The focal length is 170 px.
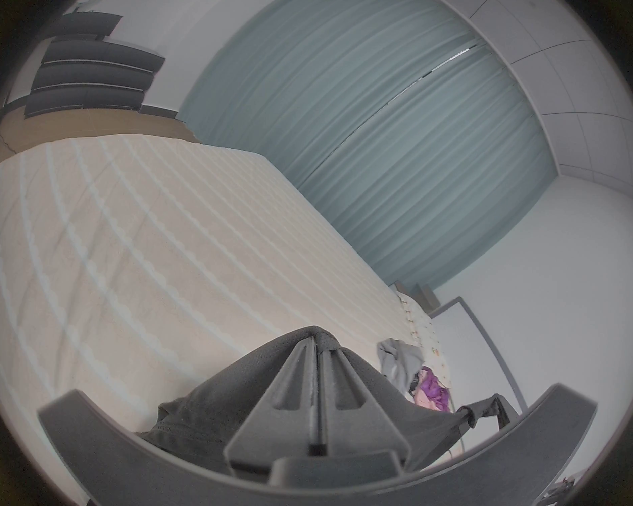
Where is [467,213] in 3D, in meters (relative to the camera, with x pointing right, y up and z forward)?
(1.391, 0.368, 1.266)

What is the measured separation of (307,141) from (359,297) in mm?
1250

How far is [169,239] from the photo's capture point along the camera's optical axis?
0.267m

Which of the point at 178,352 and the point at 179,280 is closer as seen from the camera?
the point at 178,352

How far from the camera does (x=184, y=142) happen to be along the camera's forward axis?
1.582 feet

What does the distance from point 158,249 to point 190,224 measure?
4.01 inches

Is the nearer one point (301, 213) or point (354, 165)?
point (301, 213)

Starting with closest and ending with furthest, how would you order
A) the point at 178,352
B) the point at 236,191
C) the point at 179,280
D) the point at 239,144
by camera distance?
the point at 178,352 → the point at 179,280 → the point at 236,191 → the point at 239,144

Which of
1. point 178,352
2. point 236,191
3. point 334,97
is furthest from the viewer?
point 334,97

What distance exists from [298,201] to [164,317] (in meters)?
0.902

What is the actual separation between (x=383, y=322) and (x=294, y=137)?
1471 millimetres

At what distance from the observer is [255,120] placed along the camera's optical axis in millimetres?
1243

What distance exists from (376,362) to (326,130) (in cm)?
152.0

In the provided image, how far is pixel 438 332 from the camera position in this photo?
1.212 m

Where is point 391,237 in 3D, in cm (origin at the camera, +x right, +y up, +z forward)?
(68.3, 13.8, 149.8)

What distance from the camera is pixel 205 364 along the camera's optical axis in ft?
0.638

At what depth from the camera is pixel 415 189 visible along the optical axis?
1.286 metres

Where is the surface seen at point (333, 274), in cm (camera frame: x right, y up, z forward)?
(6.7, -8.7, 69.8)

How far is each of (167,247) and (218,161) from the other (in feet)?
1.641

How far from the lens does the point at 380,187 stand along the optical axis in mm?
1334

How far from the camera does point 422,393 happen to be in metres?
0.506

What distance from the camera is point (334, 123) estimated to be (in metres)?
1.175

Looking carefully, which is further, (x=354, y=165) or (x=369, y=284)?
(x=354, y=165)
